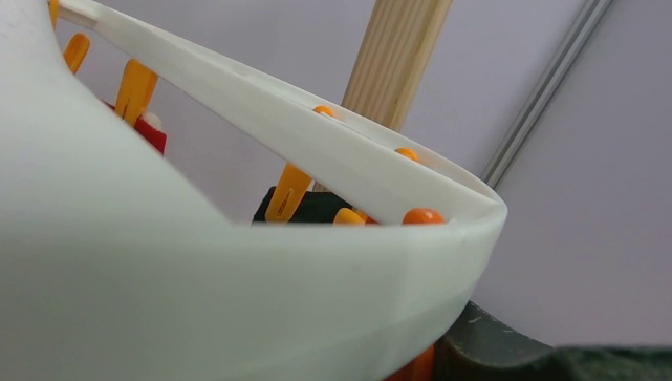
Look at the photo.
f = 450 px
What is the distance between the camera and the surface at x=495, y=36 (mm)? No need to be exact. 673 mm
Where along the depth axis is the surface at x=424, y=62, counting from the camera (mm)? No need to be exact. 289 mm
How much extra distance from the camera does the surface at x=555, y=100 have compared with the surface at x=458, y=292 (mm)? No need to be exact. 686 mm
Could you estimate how much farther the surface at x=350, y=45 is from the camera than the surface at x=149, y=123 (mm)? No need to be exact. 268 mm
